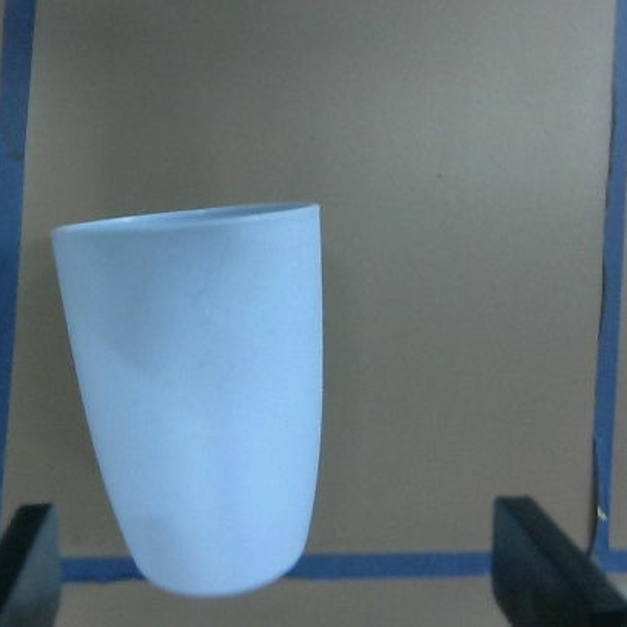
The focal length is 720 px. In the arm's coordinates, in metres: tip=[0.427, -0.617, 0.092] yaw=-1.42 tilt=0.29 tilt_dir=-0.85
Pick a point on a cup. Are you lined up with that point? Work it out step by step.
Cup: pixel (191, 307)
Spot straight below the gripper: (229, 477)
Error right in the image ~ -0.012 m
Error up in the image ~ 0.047 m
Image right, in the arm's axes = (cos(yaw), sin(yaw)) = (cos(-1.42), sin(-1.42)) = (0.150, -0.989)
Image up, in the arm's axes = (-sin(yaw), cos(yaw)) = (0.989, 0.150)
Move = error right * image right + error up * image up = -0.012 * (0.150, -0.989) + 0.047 * (0.989, 0.150) = (0.045, 0.019) m
New position = tip + move = (0.427, -0.617) + (0.045, 0.019) = (0.472, -0.598) m
Length of the move = sqrt(0.045**2 + 0.019**2) = 0.049 m
Lined up (within 0.02 m)? 0.049 >= 0.02, so no
